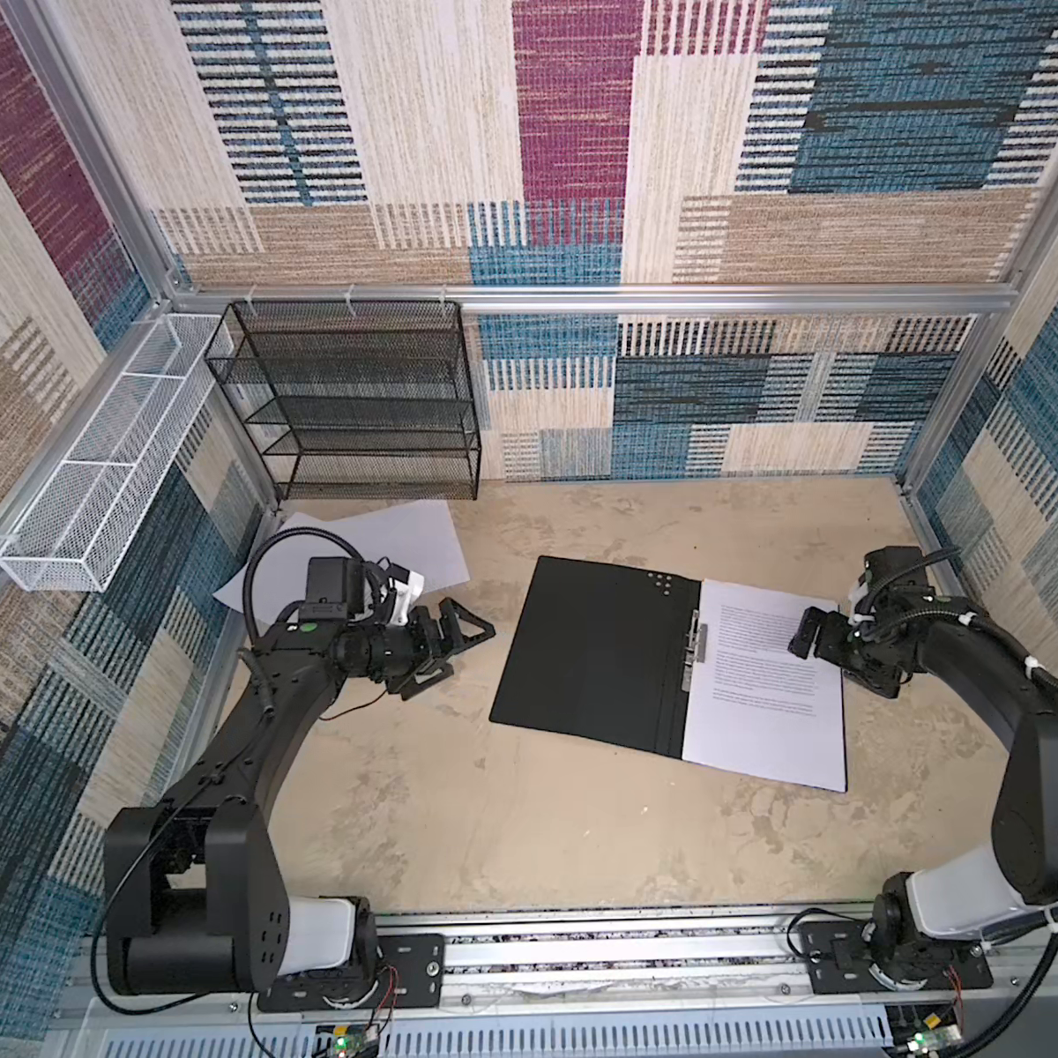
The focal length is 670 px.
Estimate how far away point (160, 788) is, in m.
0.931
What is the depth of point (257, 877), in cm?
42.9
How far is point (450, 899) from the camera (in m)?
0.801
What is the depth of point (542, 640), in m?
1.021
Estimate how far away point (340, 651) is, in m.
0.628
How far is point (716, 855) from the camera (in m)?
0.831
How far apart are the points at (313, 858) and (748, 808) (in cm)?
55.5
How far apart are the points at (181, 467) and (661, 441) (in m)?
0.781
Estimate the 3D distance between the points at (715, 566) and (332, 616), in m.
0.659
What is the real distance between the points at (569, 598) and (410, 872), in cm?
45.5
